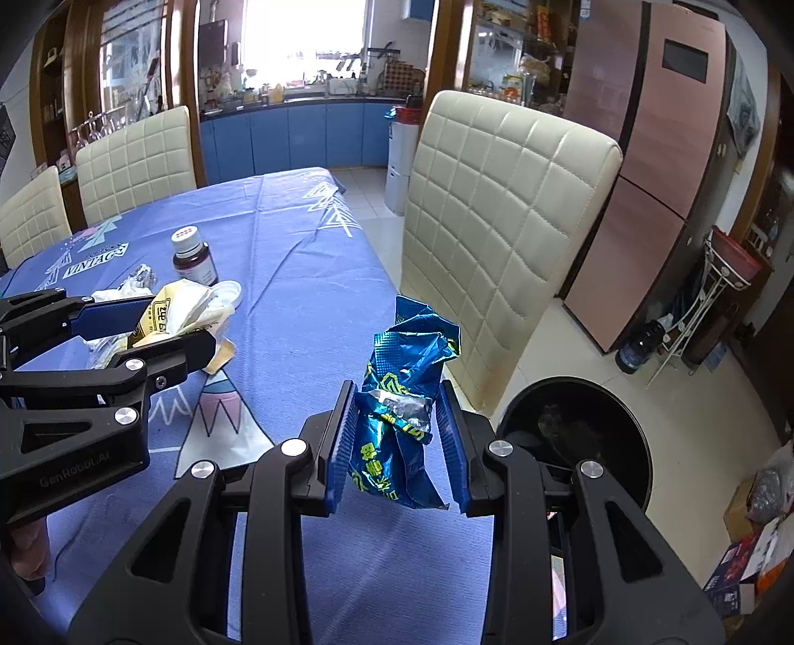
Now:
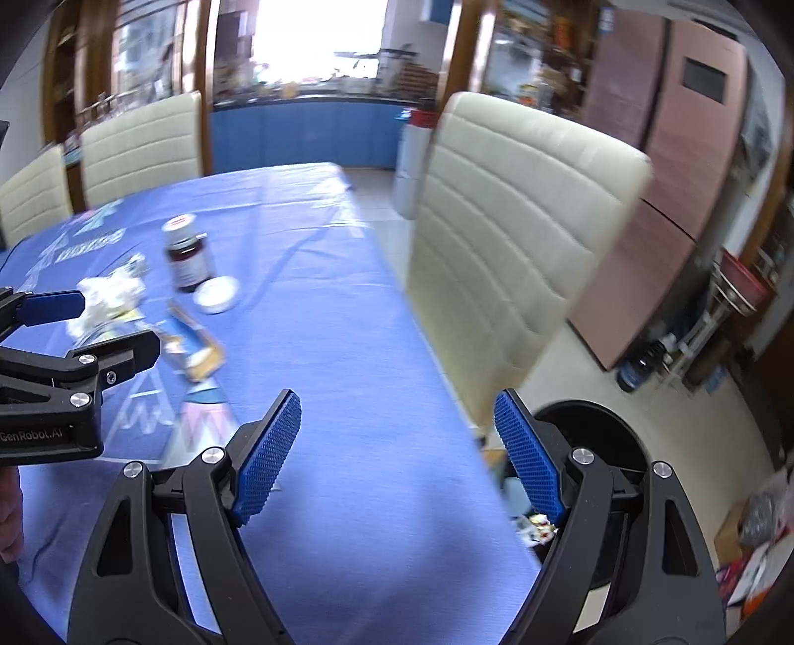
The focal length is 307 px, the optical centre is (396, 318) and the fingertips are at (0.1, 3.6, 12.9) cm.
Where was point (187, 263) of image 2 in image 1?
[193, 271]
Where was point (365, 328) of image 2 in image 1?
[363, 318]
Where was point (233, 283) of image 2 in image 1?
[236, 286]
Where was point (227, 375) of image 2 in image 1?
[235, 367]
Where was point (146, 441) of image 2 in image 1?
[168, 432]
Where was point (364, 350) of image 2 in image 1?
[361, 337]
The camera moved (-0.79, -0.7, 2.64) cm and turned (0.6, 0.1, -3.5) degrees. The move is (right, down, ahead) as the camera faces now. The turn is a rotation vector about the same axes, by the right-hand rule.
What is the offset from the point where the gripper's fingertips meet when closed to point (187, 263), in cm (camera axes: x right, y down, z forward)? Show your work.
In image 1: (193, 271)
Lens distortion: too large to triangulate
Depth ≈ 23.8 cm
Right of the camera ≈ -19.8 cm
Down from the camera ≈ -5.2 cm
From the fingertips = (right, down, depth) − fingertips = (-19.8, -5.2, 23.8) − (0.1, 3.6, 12.9) = (-19.9, -8.8, 10.9) cm
Is that point where the fingertips would close? no
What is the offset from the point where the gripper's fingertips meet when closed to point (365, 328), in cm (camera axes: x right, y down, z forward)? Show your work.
In image 1: (363, 318)
Lens distortion: small
Corrected for the turn = (363, 318) rotated by (-0.6, -0.1, 3.5) degrees = (362, 319)
Shift in y = 319 − 328 = -9 px, too small to triangulate
Depth ≈ 25.8 cm
Right of the camera = (x − centre x) × depth / focal length = (365 − 396) × 25.8 / 307 = -2.6 cm
Down from the camera = (y − centre y) × depth / focal length = (328 − 318) × 25.8 / 307 = 0.8 cm
From the fingertips = (right, down, depth) − fingertips = (-2.6, 0.8, 25.8) − (0.1, 3.6, 12.9) = (-2.7, -2.8, 12.9) cm
Is that point where the fingertips would close? no
